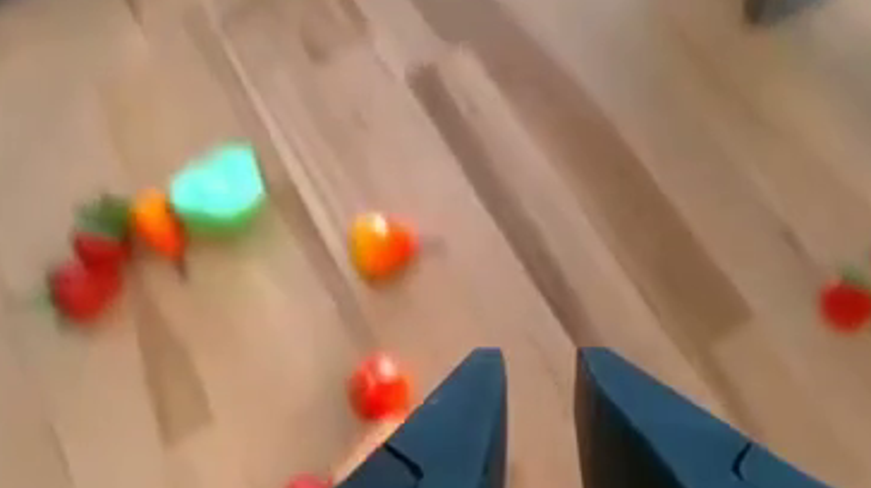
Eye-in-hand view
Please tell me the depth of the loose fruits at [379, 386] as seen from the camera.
Somewhere near 37.9 centimetres.
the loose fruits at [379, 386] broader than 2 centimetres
yep
